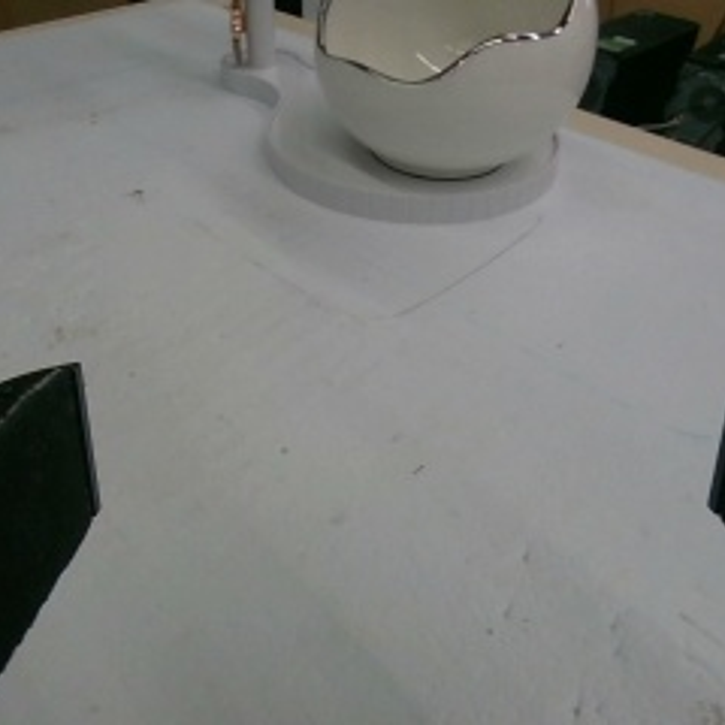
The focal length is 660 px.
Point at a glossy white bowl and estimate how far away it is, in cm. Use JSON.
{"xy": [454, 77], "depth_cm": 27.1}
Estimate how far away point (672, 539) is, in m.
0.196
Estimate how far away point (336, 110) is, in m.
0.322
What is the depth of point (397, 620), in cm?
17.6
